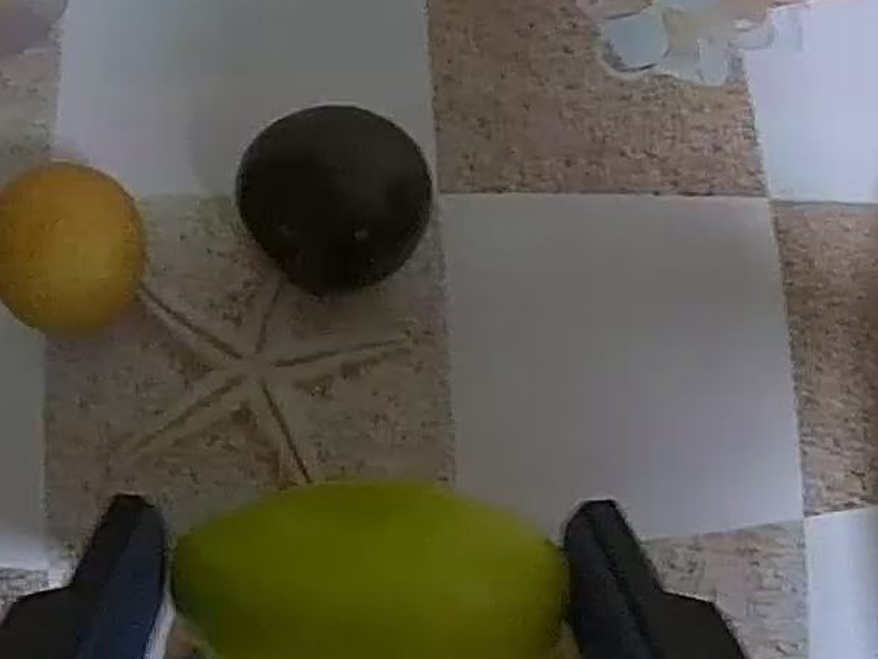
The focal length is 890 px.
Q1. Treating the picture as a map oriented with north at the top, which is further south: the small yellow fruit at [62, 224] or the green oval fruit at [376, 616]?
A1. the green oval fruit

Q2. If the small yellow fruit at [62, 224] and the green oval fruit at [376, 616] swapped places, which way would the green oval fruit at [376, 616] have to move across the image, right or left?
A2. left

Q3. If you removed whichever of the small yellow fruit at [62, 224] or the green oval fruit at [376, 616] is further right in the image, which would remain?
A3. the small yellow fruit

